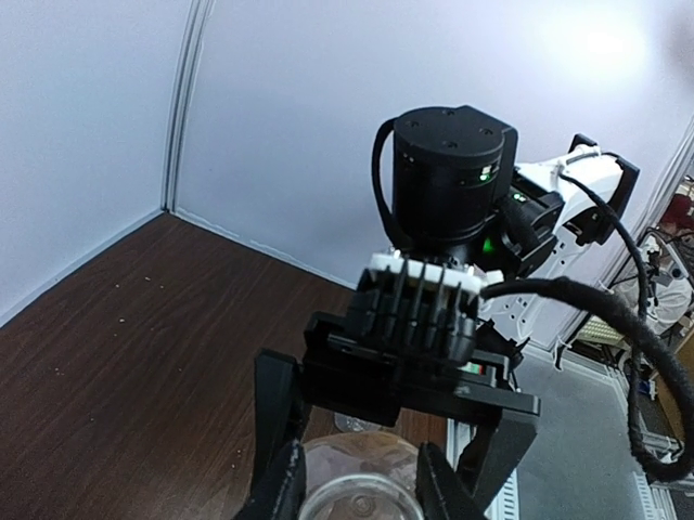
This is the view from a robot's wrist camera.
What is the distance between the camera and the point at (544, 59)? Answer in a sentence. The depth is 0.524 m.
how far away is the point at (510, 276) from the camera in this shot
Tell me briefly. 0.233 m from the camera.
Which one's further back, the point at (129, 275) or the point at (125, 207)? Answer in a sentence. The more distant is the point at (125, 207).
